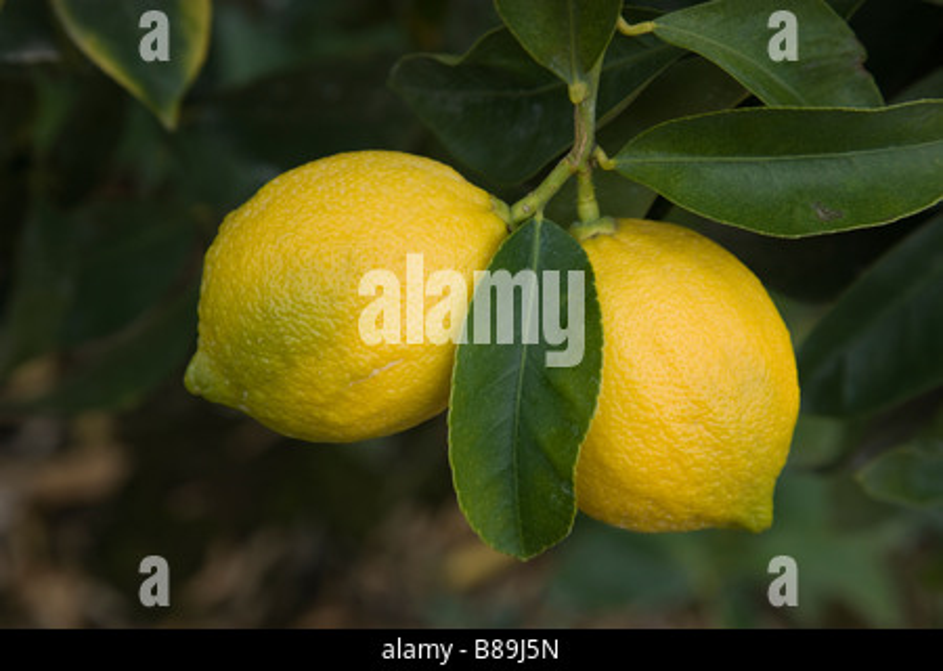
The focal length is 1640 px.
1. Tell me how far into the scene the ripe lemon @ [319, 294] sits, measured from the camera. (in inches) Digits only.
14.2
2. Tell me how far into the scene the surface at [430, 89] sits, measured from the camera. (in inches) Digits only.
16.3
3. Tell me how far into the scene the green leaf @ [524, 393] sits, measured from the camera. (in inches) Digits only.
14.4
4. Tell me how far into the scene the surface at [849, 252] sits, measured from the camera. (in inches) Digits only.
18.6
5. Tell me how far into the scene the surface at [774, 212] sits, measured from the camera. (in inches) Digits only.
14.4
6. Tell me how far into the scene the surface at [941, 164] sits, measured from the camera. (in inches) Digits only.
14.1
